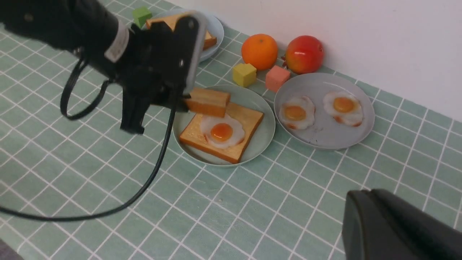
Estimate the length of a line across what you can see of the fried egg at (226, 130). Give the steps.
Physical size ≈ 7.3 cm
Endpoints: (202, 133), (243, 129)
Size in the image = √((243 − 202)² + (133 − 129)²) = 41 px
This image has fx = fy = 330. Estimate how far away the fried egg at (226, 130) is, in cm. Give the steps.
Distance from the camera = focal length × physical size / size in the image = 330 × 7.3 / 41 = 58.8 cm
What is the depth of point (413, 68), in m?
0.600
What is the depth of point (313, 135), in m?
0.595
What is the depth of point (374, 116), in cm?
60.9
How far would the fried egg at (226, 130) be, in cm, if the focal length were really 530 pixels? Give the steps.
Distance from the camera = focal length × physical size / size in the image = 530 × 7.3 / 41 = 94.4 cm
